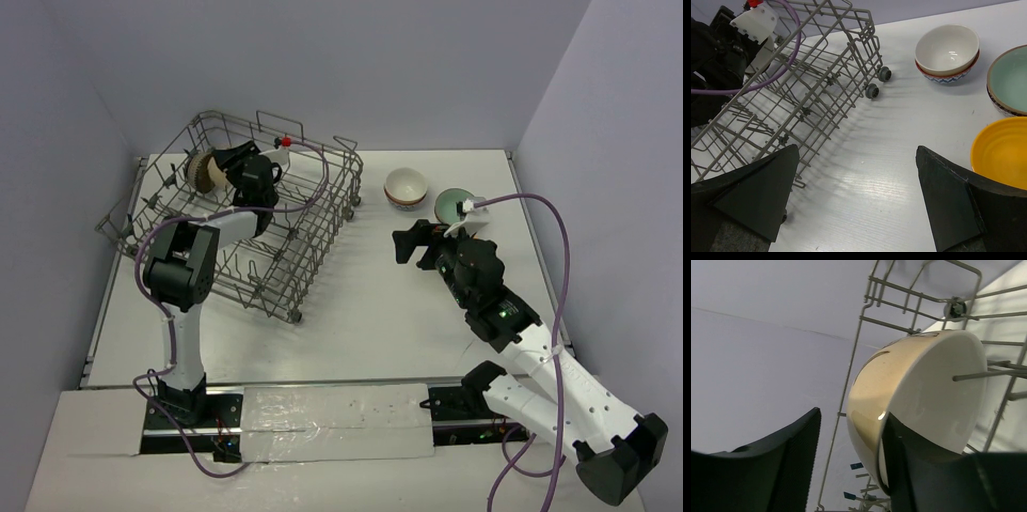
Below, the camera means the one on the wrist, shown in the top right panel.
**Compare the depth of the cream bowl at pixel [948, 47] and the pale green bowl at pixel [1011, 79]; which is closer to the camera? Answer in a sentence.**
The pale green bowl is the nearer one.

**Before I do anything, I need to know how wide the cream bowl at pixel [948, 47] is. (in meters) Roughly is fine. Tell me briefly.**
0.11 meters, roughly.

